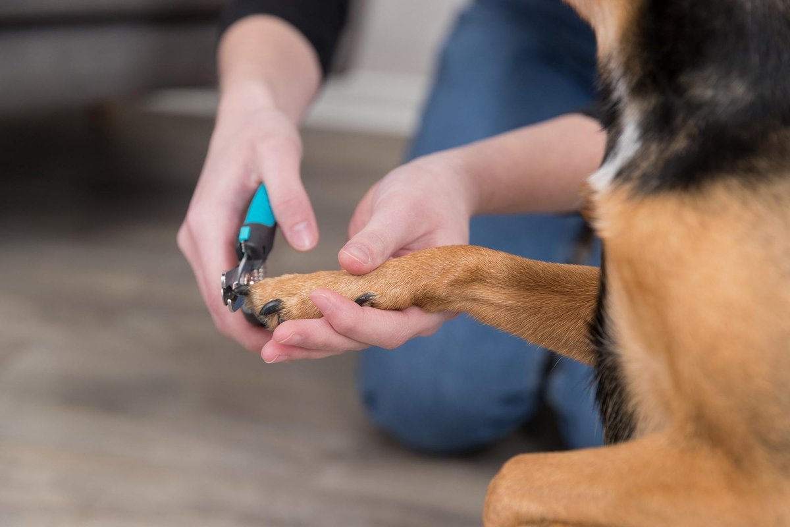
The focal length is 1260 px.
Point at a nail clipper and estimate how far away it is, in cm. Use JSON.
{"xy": [250, 254], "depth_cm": 79.6}
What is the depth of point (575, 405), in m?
1.049
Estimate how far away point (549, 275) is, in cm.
80.6
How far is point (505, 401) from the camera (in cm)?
106.7
